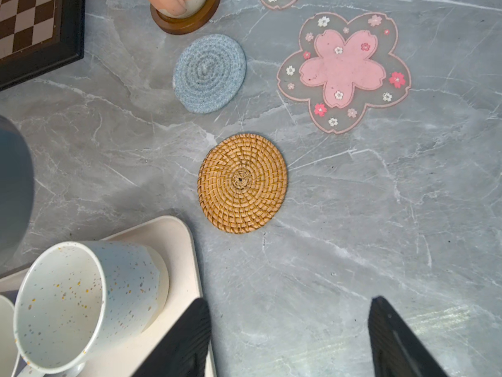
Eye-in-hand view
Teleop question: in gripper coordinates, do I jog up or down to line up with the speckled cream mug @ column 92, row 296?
down
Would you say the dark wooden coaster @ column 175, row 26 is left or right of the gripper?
left
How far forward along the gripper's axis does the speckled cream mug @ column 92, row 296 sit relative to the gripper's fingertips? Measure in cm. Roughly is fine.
14 cm
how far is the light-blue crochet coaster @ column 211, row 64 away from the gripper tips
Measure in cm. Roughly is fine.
33 cm
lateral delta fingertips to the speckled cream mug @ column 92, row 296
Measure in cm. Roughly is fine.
21 cm left
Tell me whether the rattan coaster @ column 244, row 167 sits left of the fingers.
yes
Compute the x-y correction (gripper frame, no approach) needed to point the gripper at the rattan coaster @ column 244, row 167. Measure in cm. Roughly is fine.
5 cm left / 7 cm down
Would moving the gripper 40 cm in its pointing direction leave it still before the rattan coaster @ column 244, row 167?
no
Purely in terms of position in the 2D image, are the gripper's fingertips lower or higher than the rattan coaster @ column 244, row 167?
lower
